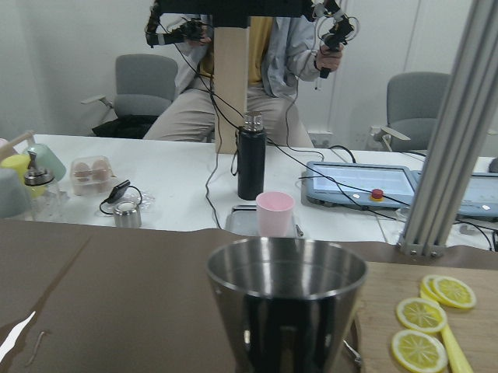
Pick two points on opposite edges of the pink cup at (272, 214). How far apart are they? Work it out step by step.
Real span ≈ 6.7 cm
Endpoints: (257, 214), (292, 214)
Apparent span = 292 - 257 = 35 px
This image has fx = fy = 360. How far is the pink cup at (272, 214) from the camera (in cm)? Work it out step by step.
Depth = focal length × real span / apparent span = 360 × 6.7 / 35 = 68.9 cm
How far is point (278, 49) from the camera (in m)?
1.446
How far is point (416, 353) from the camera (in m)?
0.406
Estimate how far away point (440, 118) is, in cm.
50.1
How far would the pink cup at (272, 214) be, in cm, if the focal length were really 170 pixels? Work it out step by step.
Depth = focal length × real span / apparent span = 170 × 6.7 / 35 = 32.5 cm
